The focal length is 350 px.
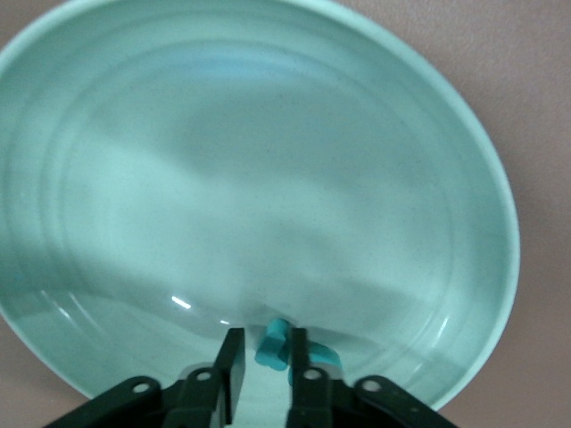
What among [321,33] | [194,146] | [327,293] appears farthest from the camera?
[327,293]

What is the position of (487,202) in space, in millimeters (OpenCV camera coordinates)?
(62, -5, 107)

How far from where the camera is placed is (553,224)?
12.9cm

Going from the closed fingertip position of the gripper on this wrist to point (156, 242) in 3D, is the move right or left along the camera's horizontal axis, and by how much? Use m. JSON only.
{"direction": "left", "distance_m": 0.046}

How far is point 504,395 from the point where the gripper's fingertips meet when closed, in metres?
0.120

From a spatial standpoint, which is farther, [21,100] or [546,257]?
[546,257]

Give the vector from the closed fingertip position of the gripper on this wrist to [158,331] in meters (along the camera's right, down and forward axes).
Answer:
(-0.053, -0.007, 0.003)

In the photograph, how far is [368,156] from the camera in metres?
0.120

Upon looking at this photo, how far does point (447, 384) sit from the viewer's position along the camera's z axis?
13.7 centimetres

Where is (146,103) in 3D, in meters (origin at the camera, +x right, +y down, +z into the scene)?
(-0.049, -0.040, 0.120)

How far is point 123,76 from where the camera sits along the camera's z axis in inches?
4.48

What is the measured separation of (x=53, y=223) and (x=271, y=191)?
91mm

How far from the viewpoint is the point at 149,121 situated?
12.3cm

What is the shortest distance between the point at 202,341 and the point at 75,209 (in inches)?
3.28

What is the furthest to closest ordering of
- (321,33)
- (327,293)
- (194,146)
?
(327,293)
(194,146)
(321,33)

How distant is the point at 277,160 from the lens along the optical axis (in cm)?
12.6

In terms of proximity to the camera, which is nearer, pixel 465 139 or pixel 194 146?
pixel 465 139

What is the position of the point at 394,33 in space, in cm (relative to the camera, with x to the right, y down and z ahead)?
(3.3, -5.7, 10.7)

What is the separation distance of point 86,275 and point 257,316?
79mm

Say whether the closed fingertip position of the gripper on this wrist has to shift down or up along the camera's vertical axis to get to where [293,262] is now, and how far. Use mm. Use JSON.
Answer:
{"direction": "up", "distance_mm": 44}

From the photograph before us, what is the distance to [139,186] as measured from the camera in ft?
0.445

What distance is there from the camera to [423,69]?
8.9 centimetres

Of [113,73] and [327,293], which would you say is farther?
[327,293]

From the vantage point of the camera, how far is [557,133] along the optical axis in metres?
0.114

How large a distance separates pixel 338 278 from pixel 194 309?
0.227ft

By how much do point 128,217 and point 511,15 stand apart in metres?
0.150

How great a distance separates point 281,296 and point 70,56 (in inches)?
4.54
